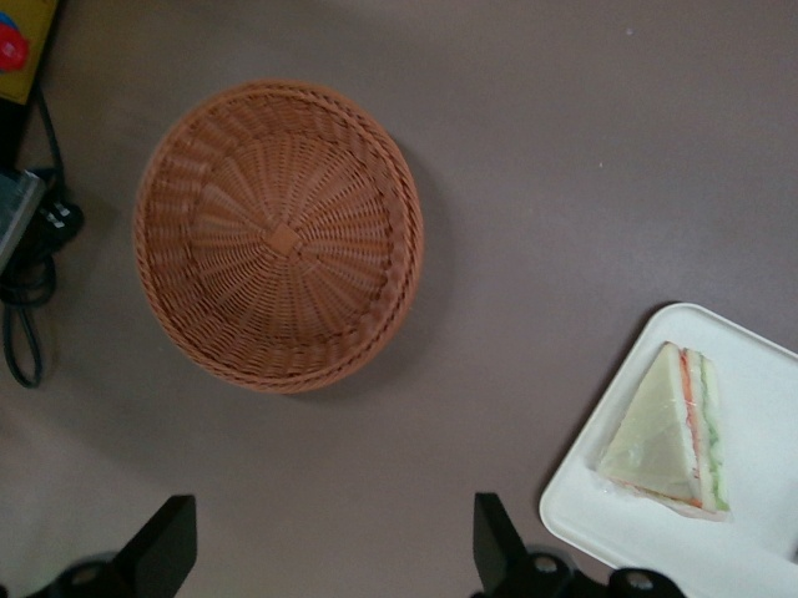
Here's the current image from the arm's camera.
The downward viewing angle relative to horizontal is 79°.
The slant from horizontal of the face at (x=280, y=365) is 48°.
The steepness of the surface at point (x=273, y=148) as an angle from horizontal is 8°.
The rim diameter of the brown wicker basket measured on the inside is 27.2 cm.
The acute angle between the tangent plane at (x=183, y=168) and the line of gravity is 33°.
